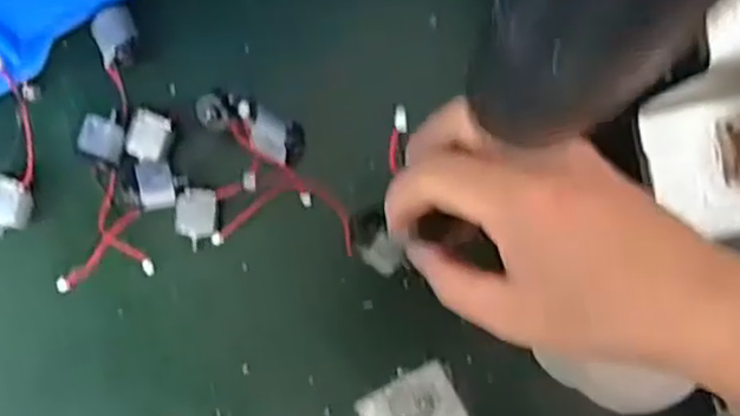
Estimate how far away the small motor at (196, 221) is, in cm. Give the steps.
Opposite edges: (196, 187), (196, 248)
Actual size: about 2.9 cm
Apparent size = 248 - 187 = 61 px
Focal length: about 780 px
Distance from the camera = focal length * actual size / apparent size = 780 * 2.9 / 61 = 37.1 cm
